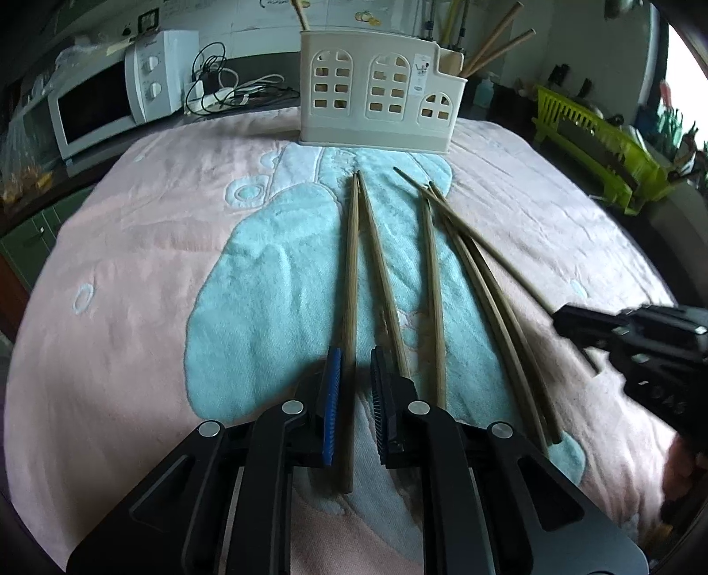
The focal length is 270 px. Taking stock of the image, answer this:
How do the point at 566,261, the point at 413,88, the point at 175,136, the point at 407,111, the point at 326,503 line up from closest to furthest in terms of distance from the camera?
the point at 326,503 < the point at 566,261 < the point at 413,88 < the point at 407,111 < the point at 175,136

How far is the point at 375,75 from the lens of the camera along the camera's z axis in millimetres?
227

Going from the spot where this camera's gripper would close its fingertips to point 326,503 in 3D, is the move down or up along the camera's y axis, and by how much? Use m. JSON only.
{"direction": "down", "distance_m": 0.055}

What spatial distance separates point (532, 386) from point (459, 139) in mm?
385

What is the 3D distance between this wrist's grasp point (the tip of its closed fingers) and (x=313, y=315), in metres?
0.032

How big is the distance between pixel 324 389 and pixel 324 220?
135mm

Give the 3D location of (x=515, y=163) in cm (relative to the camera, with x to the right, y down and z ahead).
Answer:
(24.9, -19.2, 34.4)

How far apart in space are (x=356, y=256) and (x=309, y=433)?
0.119 metres

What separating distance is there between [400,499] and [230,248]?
0.173 meters

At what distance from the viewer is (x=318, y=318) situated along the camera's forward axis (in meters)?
0.143

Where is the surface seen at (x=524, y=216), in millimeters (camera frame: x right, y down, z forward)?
(172, -72, 236)

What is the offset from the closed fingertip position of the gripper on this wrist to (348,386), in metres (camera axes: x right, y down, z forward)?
(-0.003, 0.012, -0.010)

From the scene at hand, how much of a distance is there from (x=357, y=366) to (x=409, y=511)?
7.5cm

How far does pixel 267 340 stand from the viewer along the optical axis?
131 millimetres

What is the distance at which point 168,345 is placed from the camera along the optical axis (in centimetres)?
11.9

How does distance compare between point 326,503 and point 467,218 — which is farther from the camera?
point 467,218

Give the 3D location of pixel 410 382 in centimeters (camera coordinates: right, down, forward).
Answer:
(1.9, 3.5, 9.3)

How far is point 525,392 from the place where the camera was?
120 mm

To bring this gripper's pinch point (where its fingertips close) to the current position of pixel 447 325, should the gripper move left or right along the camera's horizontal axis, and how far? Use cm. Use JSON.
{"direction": "right", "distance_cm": 5.2}

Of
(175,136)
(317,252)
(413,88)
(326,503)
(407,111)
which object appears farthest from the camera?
(175,136)

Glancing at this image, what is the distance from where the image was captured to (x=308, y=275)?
161 mm

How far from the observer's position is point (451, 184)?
25.5 cm

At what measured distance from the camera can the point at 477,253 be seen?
184 mm

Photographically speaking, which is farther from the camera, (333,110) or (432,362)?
(333,110)

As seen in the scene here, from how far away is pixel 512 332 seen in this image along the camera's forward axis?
14.5 centimetres

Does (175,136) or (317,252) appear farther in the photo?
(175,136)

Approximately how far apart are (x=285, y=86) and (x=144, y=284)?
2.601 feet
